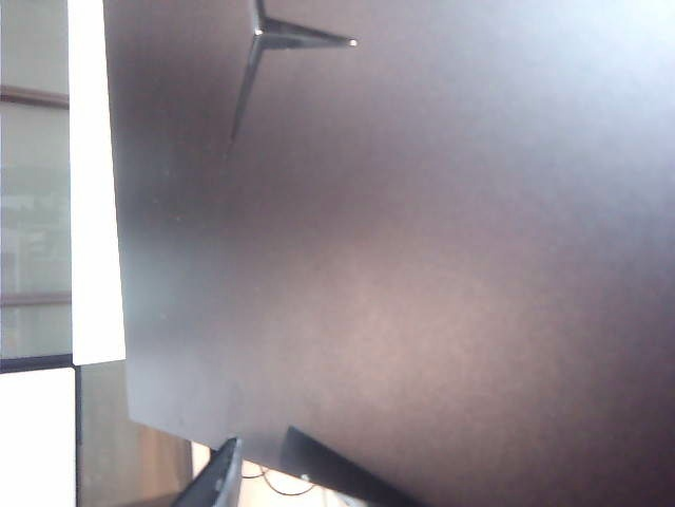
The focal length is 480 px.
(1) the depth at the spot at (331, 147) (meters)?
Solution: about 0.100 meters
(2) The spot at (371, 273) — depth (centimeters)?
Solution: about 9.0 centimeters
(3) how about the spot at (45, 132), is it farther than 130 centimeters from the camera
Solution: yes
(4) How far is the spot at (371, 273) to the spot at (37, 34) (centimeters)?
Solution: about 271.8 centimeters
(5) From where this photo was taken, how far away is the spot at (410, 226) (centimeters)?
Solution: about 8.2 centimeters
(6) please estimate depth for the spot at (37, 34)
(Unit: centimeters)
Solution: about 219.1 centimeters
